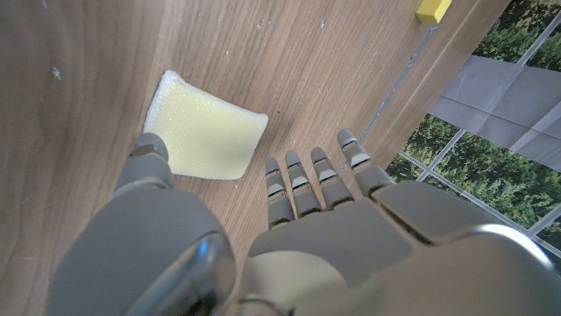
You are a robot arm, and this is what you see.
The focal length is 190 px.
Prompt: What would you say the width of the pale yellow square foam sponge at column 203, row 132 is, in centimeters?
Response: ~11 cm

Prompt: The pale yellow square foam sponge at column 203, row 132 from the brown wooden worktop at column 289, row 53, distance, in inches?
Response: ~4 in

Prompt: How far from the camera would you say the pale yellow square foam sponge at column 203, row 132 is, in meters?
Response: ~0.18 m

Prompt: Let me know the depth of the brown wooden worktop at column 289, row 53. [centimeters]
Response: ~19 cm

